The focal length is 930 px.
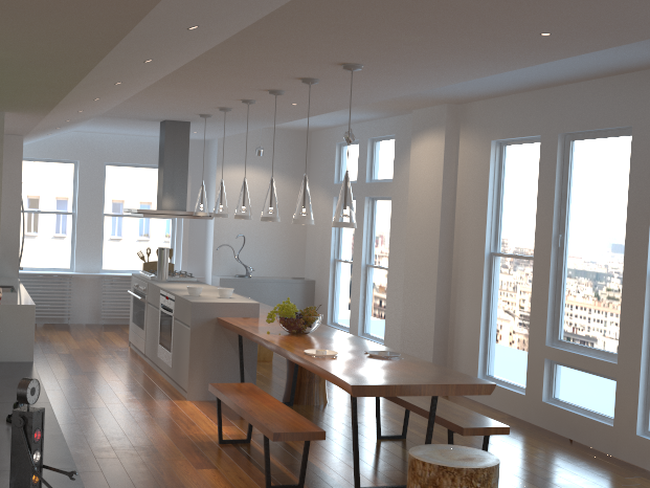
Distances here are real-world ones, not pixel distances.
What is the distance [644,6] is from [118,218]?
30.6 ft

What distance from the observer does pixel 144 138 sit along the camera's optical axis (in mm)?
12289

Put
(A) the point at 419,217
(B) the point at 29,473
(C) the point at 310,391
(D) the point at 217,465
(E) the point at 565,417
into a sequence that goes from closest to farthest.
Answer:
(B) the point at 29,473 < (D) the point at 217,465 < (E) the point at 565,417 < (C) the point at 310,391 < (A) the point at 419,217

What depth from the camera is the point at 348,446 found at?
6.51 meters

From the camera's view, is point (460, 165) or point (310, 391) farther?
point (460, 165)

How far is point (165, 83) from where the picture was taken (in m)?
6.81

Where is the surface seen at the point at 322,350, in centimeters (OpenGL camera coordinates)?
(-2, -69, -606)

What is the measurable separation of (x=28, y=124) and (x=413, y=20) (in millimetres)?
4587

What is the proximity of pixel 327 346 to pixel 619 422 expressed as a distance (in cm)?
213

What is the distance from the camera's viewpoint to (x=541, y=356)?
759 centimetres

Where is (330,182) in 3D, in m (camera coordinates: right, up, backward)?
(0.06, 0.78, -11.90)

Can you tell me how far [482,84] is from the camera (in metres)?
7.56

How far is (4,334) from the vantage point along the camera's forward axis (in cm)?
690

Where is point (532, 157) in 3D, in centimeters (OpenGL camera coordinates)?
(174, 73, -801)

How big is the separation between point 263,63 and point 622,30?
2184 millimetres

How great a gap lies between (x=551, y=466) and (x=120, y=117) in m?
5.70

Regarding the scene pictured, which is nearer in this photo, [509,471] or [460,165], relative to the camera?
[509,471]

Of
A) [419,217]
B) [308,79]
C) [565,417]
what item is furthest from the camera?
[419,217]

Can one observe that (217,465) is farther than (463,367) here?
No

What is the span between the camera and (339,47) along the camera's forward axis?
510cm

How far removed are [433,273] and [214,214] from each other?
2220 mm

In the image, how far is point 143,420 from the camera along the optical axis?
6884 mm

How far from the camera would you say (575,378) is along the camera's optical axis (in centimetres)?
731
